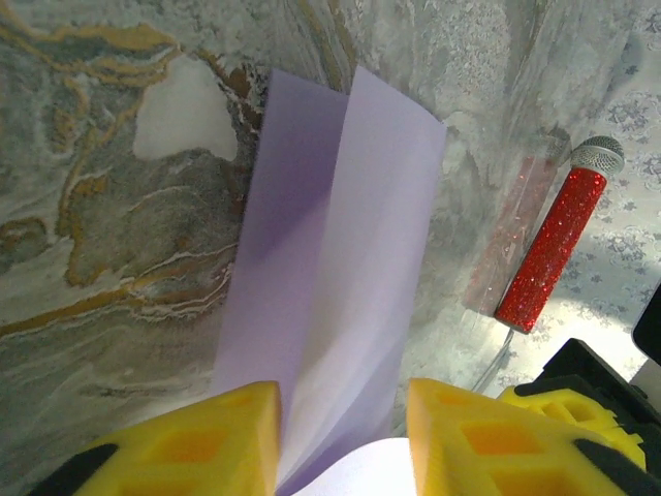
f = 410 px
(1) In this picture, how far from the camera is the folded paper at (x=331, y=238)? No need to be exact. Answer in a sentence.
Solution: It's roughly 11 centimeters from the lens.
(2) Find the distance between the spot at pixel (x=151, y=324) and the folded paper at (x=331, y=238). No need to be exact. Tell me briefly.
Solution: Straight line: 5 centimeters.
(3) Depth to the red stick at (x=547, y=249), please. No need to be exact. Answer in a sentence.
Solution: It's 42 centimeters away.
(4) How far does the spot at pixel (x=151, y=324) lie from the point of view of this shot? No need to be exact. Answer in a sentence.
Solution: The camera is 8 centimeters from the spot at pixel (x=151, y=324).
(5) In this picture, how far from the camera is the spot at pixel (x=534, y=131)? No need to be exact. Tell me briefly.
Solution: 28 centimeters.
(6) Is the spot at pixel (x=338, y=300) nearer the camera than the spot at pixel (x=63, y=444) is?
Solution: No.
